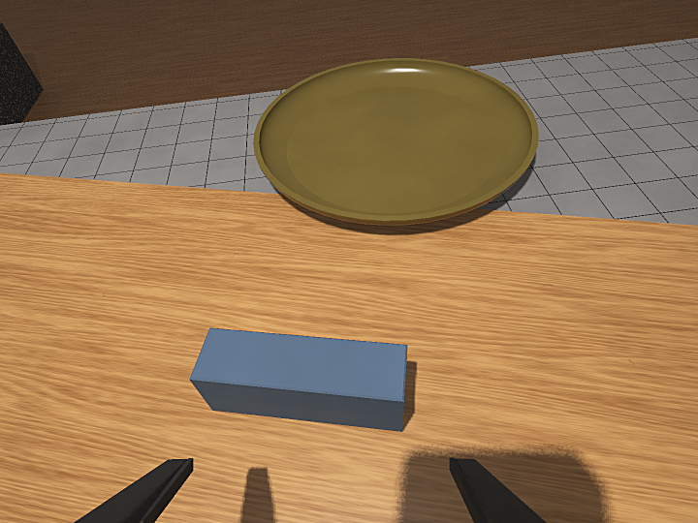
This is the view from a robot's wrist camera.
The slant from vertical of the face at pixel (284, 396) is 0°.
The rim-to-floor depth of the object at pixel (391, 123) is 15mm.
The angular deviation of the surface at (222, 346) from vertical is 90°.
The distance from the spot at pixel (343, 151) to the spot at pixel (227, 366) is 206mm.
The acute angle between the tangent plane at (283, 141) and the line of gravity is 69°.
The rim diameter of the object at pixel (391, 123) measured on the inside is 203mm.
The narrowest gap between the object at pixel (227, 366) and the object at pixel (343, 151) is 93mm.
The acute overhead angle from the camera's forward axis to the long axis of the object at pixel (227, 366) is 77°.
